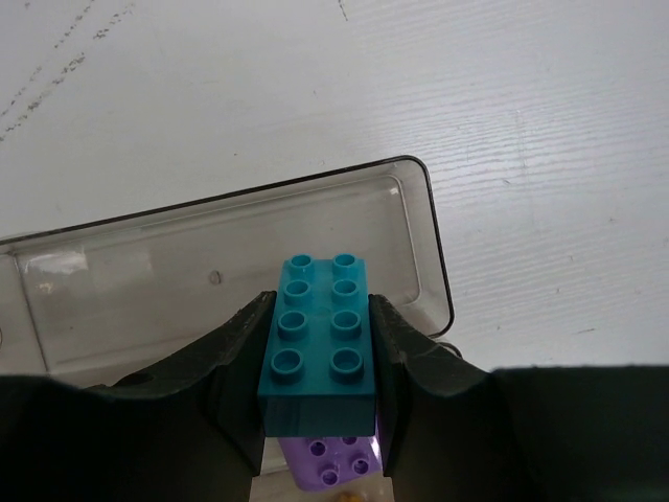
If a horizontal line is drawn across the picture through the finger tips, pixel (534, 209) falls above it.
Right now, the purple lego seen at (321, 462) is 3.6 inches from the gripper tips.
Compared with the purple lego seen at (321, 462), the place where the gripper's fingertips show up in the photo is higher.
